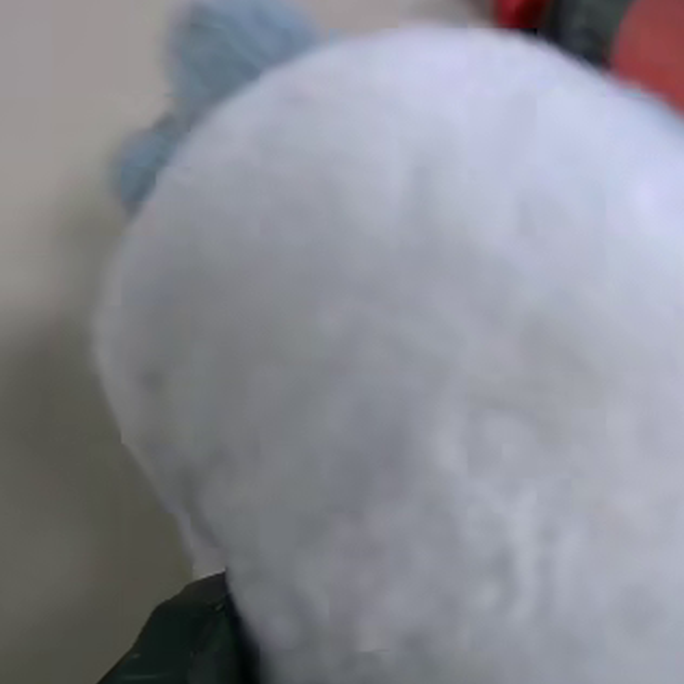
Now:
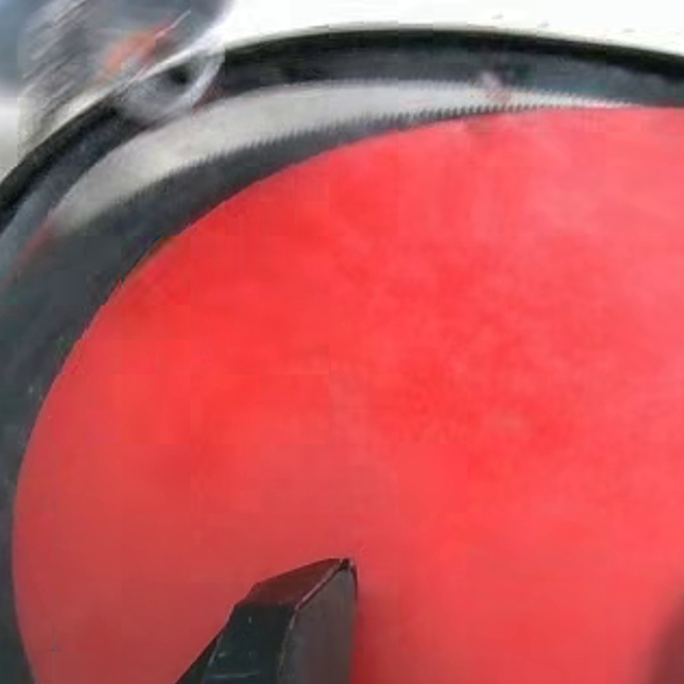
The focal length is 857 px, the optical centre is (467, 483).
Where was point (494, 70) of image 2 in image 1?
out of view
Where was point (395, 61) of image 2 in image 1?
out of view
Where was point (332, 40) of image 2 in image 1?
out of view
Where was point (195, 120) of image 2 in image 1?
out of view
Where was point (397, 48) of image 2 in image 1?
out of view
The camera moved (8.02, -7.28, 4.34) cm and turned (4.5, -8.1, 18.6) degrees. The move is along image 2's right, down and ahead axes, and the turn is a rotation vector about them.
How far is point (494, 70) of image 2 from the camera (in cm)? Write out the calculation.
Match in image 1: out of view, so can't triangulate
Depth ≈ 17.1 cm
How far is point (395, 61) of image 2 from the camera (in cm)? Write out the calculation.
Match in image 1: out of view, so can't triangulate
Depth ≈ 17.0 cm
